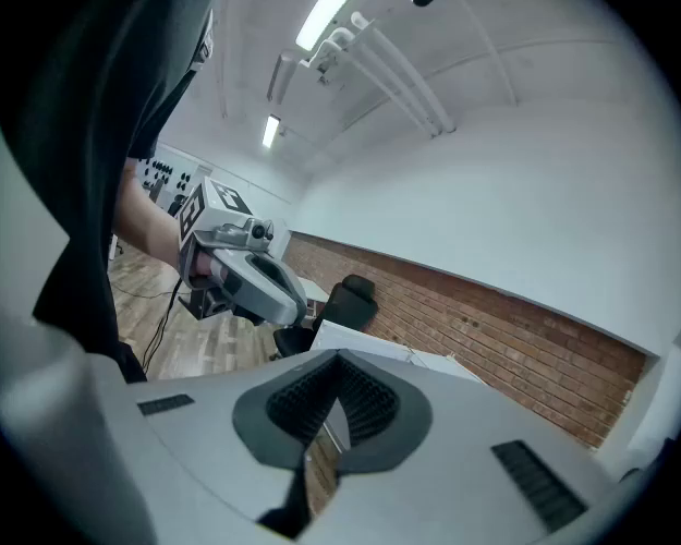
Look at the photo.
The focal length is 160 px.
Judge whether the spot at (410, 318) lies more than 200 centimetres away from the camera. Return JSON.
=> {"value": false}
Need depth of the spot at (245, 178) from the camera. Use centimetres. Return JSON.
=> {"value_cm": 362}
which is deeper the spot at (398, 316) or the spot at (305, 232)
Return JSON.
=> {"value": "spot at (305, 232)"}
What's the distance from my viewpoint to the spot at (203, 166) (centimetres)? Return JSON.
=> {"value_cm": 300}
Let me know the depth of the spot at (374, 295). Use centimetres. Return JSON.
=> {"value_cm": 150}
